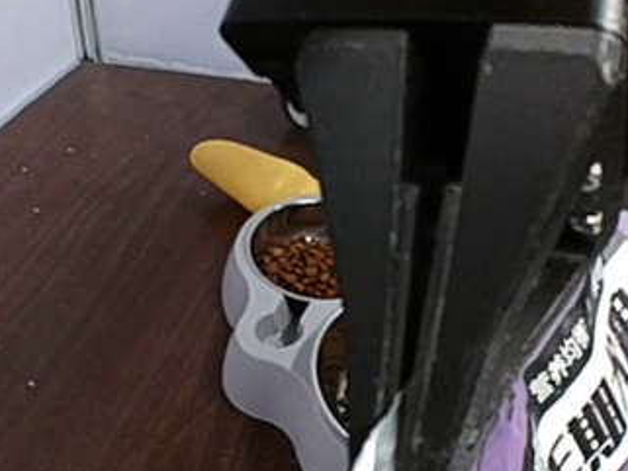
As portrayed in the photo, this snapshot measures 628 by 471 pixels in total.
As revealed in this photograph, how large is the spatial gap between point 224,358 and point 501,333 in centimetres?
41.6

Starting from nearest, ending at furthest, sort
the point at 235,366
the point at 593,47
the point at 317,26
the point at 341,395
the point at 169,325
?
the point at 593,47 < the point at 317,26 < the point at 341,395 < the point at 235,366 < the point at 169,325

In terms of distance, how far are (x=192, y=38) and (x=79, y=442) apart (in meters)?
0.635

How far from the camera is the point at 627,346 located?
0.226 meters

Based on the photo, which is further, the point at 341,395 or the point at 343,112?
the point at 341,395

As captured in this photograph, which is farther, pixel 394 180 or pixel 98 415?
pixel 98 415

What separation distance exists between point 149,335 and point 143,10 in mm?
572

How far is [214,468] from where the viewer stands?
1.370ft

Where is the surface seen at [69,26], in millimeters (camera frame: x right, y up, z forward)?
(-364, 311, 904)

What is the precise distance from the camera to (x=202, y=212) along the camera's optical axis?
63.2cm

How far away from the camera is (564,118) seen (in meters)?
0.086

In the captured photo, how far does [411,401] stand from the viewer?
0.098 metres

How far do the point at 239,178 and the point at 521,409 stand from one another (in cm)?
46.2

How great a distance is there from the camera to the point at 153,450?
0.427m

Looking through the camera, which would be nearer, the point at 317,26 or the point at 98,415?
the point at 317,26

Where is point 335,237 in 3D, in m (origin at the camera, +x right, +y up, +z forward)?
(0.003, 0.000, 0.103)

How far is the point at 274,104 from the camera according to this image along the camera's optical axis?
0.797 metres

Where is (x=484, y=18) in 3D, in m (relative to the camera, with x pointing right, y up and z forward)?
(0.025, 0.033, 0.094)

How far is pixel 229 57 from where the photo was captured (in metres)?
0.917

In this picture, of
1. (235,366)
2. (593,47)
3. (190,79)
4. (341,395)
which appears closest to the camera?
(593,47)

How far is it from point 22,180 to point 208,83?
0.283 metres

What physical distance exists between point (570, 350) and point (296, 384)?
0.245 meters

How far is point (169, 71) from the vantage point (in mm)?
878
